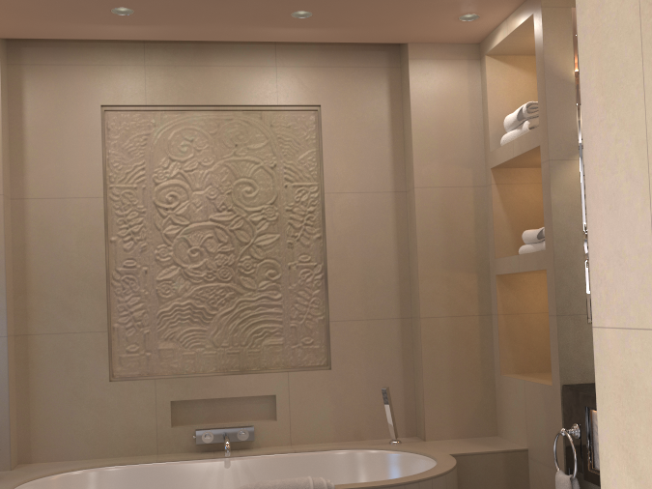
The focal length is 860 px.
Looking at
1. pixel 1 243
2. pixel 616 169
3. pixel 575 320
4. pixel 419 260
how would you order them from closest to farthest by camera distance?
1. pixel 616 169
2. pixel 575 320
3. pixel 1 243
4. pixel 419 260

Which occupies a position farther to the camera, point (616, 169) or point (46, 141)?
point (46, 141)

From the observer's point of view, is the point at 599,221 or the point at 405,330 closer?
the point at 599,221

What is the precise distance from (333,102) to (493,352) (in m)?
1.48

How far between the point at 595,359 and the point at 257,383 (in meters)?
2.91

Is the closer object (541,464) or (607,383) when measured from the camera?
(607,383)

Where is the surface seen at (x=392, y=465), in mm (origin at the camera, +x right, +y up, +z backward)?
(310, -1025, -3943)

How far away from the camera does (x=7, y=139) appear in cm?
404

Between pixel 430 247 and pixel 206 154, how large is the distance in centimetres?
120

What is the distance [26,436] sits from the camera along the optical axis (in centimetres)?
399

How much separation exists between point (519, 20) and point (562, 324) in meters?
1.36

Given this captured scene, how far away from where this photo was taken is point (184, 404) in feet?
13.6

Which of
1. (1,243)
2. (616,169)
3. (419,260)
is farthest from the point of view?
(419,260)

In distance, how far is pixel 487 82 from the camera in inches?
167

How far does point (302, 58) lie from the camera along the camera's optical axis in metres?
4.33

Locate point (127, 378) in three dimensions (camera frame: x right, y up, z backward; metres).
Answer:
(-0.95, -0.64, -4.10)

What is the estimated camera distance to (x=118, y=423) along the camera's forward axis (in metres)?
4.06

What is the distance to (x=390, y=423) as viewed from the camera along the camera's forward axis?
161 inches

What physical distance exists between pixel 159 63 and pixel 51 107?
556 mm

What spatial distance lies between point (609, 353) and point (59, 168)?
3277mm

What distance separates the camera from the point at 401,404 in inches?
168

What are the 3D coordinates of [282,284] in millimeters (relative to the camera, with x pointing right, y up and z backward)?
(-216, -200, -4260)

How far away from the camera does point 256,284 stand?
424 cm
